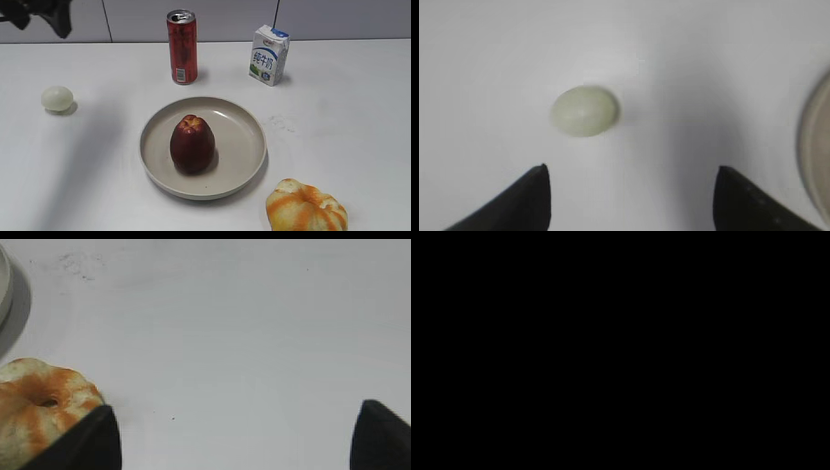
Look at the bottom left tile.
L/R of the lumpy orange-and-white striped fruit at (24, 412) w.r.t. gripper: Left.
